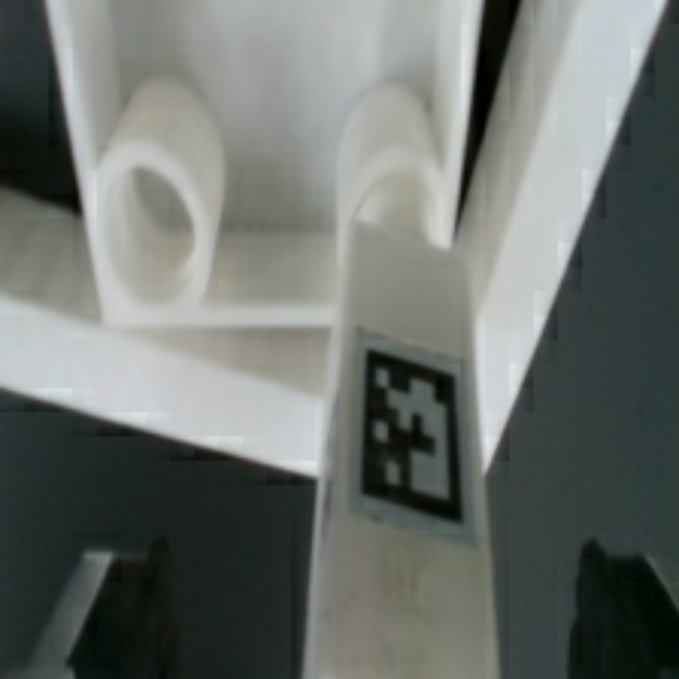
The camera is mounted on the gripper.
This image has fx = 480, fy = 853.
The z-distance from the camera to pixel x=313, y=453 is 6.5 inches.
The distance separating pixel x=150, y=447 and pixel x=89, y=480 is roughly 1.1 inches.
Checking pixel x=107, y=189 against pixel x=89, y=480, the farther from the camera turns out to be pixel x=89, y=480.
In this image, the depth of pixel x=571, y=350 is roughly 7.5 inches.
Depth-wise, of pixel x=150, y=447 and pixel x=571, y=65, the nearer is pixel x=571, y=65.
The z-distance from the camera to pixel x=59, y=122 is 5.9 inches.
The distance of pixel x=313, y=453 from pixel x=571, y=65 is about 4.0 inches.
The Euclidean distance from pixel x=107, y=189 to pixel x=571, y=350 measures 6.6 inches.
